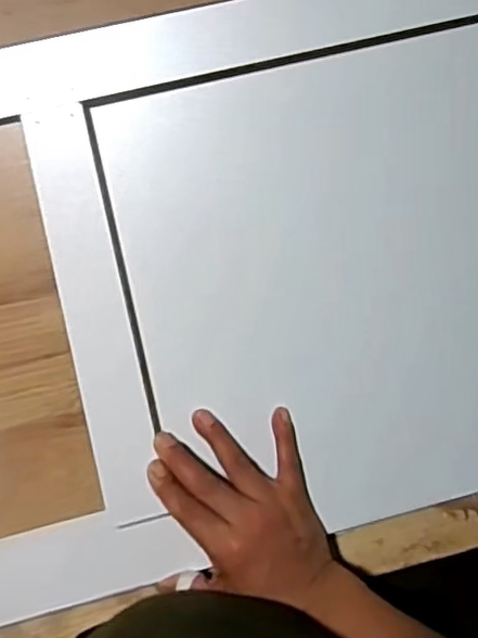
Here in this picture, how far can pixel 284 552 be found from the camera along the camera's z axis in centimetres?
46.0

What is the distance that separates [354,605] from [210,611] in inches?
3.74

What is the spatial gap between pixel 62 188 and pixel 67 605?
0.301 metres

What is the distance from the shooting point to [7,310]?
1.610 ft

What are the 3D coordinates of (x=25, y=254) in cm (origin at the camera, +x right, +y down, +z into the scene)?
(-15.7, -5.2, 48.4)

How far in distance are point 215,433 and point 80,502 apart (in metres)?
0.102

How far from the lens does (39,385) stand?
491 mm

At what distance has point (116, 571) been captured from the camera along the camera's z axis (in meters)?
0.524

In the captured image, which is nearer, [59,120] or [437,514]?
[59,120]

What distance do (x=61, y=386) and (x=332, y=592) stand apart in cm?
23.4

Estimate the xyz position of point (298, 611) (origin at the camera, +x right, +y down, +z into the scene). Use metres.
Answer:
(0.042, 0.186, 0.465)

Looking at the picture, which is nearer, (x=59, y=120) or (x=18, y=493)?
(x=59, y=120)

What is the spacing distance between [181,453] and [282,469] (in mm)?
73

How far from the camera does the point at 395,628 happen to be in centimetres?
44.8

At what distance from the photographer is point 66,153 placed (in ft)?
1.477

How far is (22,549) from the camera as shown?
0.528 metres

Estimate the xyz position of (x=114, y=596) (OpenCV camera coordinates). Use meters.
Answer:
(-0.087, 0.193, 0.522)

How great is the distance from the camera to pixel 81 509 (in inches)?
19.20

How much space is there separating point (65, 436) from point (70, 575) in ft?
0.360

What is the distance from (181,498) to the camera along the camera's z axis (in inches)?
18.50
